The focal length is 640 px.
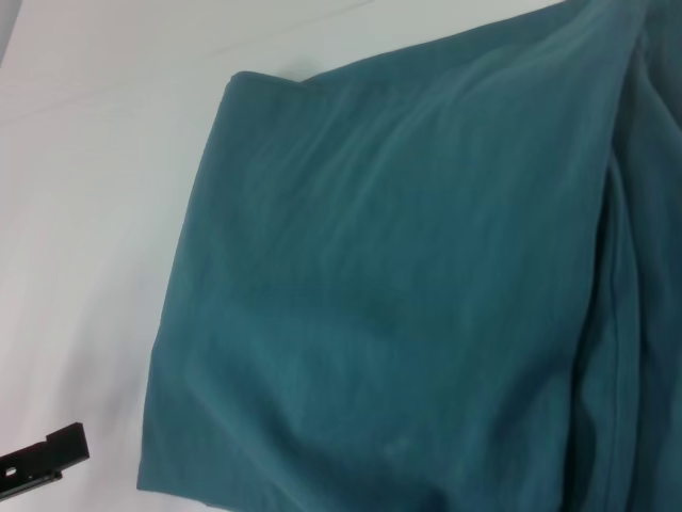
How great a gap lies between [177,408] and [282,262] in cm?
8.9

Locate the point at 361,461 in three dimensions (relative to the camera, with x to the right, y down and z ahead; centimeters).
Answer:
(0.5, 6.9, 22.0)

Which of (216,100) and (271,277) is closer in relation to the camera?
(271,277)

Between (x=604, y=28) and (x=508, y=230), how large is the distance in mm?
82

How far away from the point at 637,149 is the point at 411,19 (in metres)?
0.171

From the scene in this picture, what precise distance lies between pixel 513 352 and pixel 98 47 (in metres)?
0.520

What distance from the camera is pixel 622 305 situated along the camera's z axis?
0.201 m

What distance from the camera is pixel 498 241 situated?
217mm

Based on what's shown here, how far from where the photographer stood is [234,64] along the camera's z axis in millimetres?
441

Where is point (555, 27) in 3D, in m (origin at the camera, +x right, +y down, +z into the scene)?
(0.093, -0.103, 0.290)

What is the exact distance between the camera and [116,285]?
44.3 centimetres

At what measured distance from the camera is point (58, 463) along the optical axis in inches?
12.98

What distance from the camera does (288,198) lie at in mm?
306

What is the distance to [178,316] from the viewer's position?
300mm

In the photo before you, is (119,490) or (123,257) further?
(123,257)

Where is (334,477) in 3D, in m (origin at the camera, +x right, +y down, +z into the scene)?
(-0.005, 0.075, 0.224)

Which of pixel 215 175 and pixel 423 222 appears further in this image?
pixel 215 175

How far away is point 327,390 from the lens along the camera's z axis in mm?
235

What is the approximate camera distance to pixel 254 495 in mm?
283

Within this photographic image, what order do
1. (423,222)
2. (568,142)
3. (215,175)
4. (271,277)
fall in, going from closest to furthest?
(568,142) → (423,222) → (271,277) → (215,175)

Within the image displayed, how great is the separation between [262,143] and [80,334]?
0.687 feet

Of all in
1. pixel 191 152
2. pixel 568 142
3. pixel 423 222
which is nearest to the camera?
pixel 568 142
